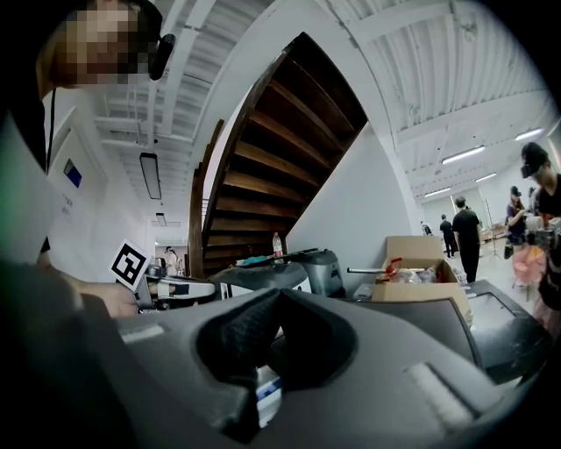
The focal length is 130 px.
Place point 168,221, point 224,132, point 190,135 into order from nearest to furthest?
point 224,132 → point 190,135 → point 168,221

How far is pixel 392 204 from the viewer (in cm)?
119.6

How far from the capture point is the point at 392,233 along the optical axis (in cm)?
119.5

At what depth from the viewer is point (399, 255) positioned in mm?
1013

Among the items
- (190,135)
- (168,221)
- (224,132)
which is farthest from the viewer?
(168,221)

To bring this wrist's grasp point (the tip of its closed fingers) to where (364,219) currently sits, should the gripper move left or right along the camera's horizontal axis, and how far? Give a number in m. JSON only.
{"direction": "right", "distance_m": 1.012}

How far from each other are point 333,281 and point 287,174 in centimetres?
123.4

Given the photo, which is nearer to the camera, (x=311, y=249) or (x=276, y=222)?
(x=311, y=249)

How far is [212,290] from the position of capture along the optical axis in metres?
0.216

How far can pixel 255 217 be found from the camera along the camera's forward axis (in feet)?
6.002

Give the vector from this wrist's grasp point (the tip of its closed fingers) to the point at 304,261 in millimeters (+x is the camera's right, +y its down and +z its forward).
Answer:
(257, 327, 1172)

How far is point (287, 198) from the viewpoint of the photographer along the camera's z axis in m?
1.652

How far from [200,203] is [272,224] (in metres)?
1.067

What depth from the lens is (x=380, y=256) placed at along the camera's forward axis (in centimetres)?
126.5

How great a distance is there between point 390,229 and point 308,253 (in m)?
0.974

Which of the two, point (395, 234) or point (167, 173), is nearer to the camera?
point (395, 234)

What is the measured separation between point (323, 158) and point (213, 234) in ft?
5.627

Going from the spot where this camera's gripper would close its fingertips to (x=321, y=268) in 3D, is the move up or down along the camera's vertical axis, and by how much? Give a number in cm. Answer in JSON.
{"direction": "down", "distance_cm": 37.4}

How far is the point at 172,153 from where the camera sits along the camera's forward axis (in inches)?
59.59

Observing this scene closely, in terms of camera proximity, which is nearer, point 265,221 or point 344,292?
point 344,292

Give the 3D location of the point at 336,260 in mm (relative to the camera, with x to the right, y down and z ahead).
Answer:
(627, 402, 1370)

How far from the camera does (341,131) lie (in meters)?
1.331

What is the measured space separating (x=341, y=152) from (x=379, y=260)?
1.417 m

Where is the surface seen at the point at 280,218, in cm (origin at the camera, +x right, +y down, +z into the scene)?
(2.0, -8.0, 209.5)

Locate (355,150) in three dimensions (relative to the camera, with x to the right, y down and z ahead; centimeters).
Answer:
(97.7, -94.8, 143.5)

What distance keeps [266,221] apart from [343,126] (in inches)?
63.45

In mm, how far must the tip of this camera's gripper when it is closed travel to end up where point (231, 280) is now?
717
